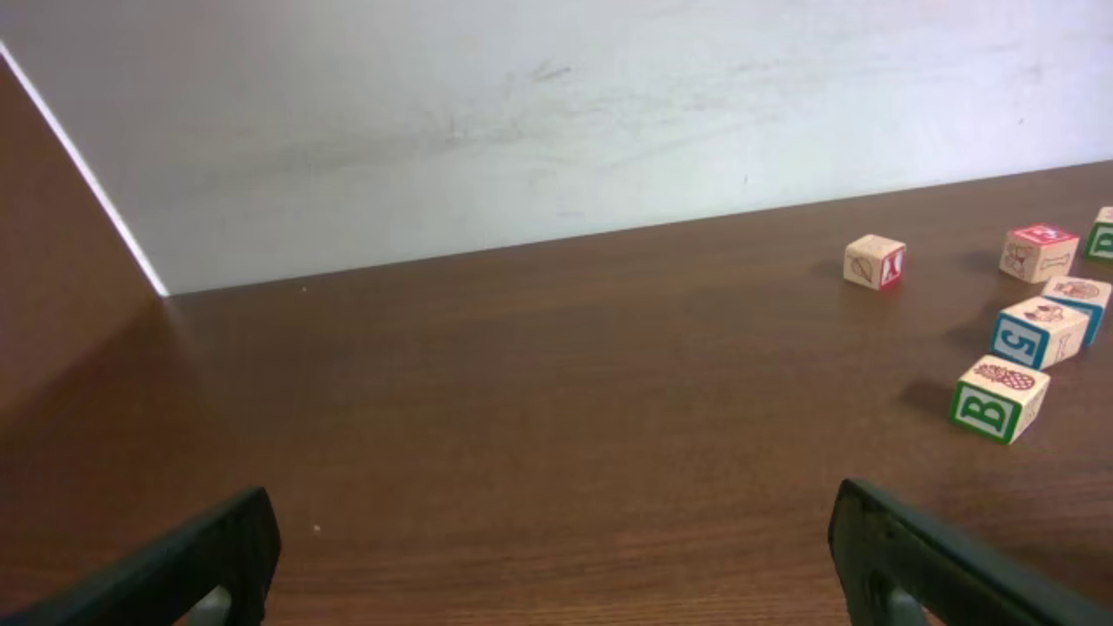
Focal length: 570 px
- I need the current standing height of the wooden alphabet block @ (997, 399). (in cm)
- About 3.1 cm.
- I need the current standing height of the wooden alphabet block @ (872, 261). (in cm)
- About 3.0 cm.
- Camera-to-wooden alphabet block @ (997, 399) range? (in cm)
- About 28.7 cm.
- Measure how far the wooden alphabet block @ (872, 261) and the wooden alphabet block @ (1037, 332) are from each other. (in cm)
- About 12.4 cm.
